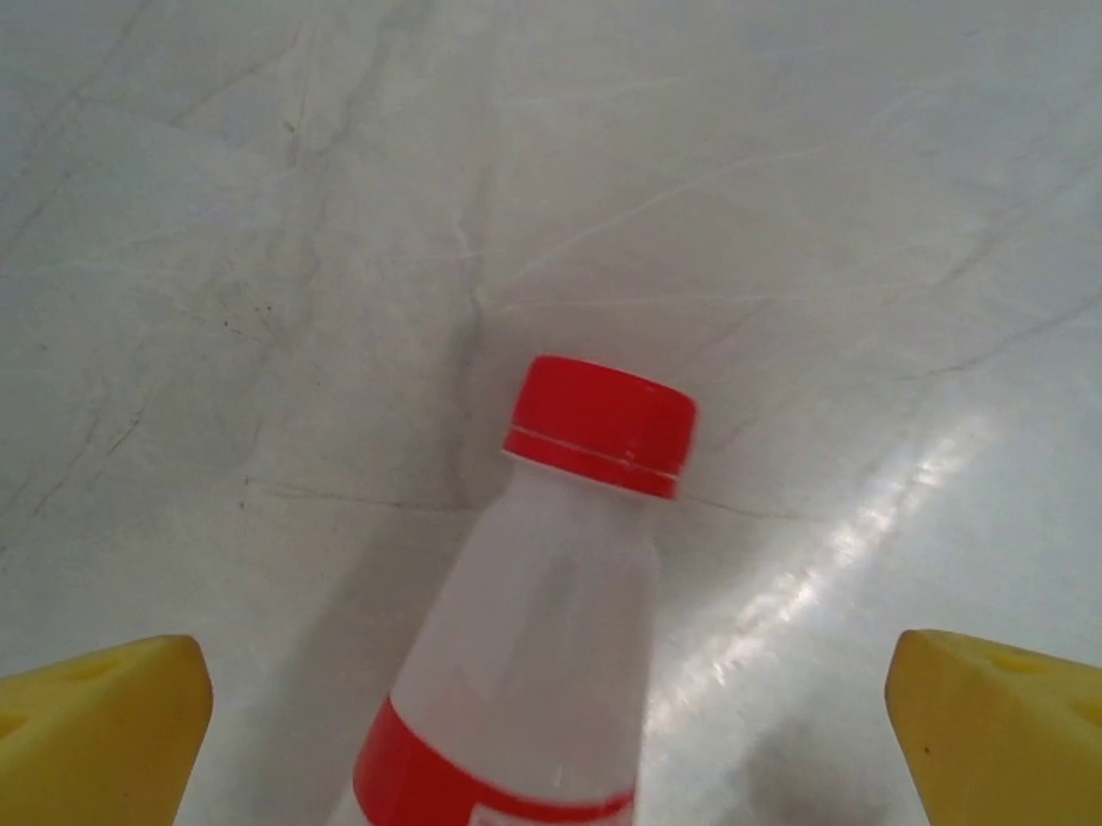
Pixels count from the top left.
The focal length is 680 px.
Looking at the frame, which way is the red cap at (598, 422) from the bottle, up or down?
up
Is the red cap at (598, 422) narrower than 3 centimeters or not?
Yes
